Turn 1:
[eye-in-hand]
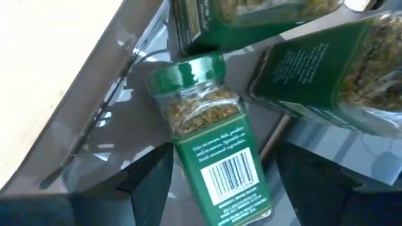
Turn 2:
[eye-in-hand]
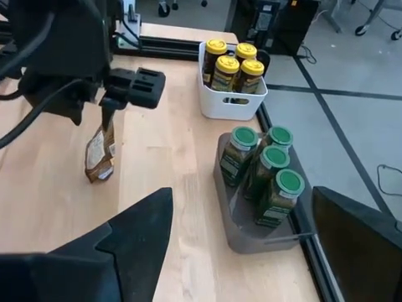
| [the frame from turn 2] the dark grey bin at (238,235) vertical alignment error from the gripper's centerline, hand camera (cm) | 19.1 down |
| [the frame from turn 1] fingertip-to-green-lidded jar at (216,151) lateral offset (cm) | 0.3 to the left |
